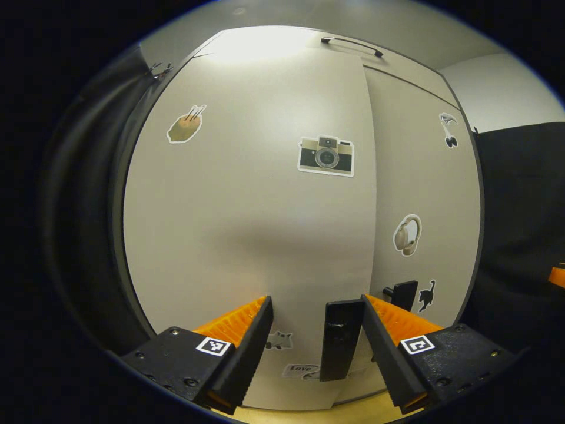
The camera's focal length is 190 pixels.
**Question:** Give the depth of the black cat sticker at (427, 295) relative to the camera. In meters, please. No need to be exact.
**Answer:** 0.17

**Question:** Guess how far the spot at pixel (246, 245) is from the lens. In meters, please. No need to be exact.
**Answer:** 0.13

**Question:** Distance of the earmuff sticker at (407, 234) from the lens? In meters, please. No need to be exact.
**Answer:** 0.17

